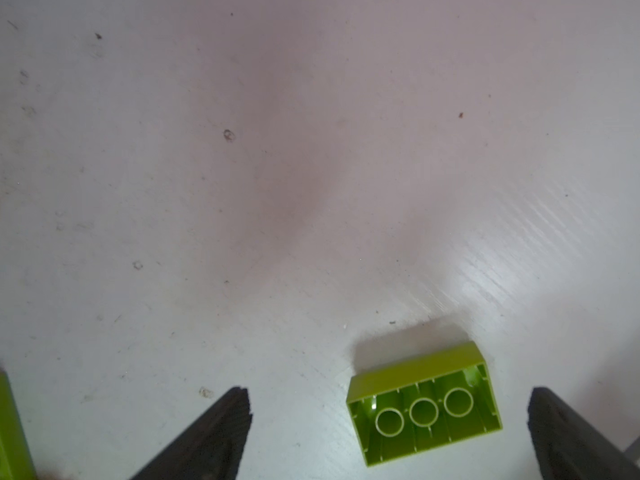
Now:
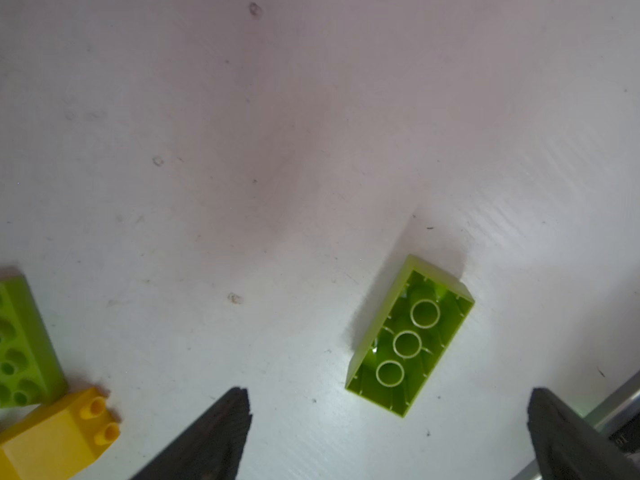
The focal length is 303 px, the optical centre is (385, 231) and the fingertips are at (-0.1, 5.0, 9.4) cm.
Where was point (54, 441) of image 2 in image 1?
out of view
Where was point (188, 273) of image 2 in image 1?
[161, 368]
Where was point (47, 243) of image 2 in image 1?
[30, 342]
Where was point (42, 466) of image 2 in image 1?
out of view
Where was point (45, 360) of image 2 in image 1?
[17, 458]
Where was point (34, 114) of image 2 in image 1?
[29, 225]
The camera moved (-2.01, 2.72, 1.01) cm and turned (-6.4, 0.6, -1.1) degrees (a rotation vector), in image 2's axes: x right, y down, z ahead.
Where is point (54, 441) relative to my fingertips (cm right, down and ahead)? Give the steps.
In image 1: out of view, so can't triangulate
Estimated depth ≈ 14.8 cm
Right of the camera ≈ -16.3 cm
Down from the camera ≈ 9.7 cm
From the fingertips = (right, down, depth) − fingertips = (-16.3, 9.7, 14.8) − (-0.1, 5.0, 9.4) = (-16.2, 4.7, 5.4) cm
Is that point where the fingertips would close? no
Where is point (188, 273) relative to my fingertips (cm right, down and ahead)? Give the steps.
In image 1: (161, 368)
Lens distortion: small, but non-square pixels can throw off triangulation
Estimated depth ≈ 15.2 cm
Right of the camera = (x − centre x) × depth ÷ focal length = (188 − 385) × 15.2 ÷ 303 = -9.9 cm
Down from the camera = (y − centre y) × depth ÷ focal length = (273 − 231) × 15.2 ÷ 303 = 2.1 cm
From the fingertips = (right, down, depth) − fingertips = (-9.9, 2.1, 15.2) − (-0.1, 5.0, 9.4) = (-9.8, -2.9, 5.8) cm
Is that point where the fingertips would close? no
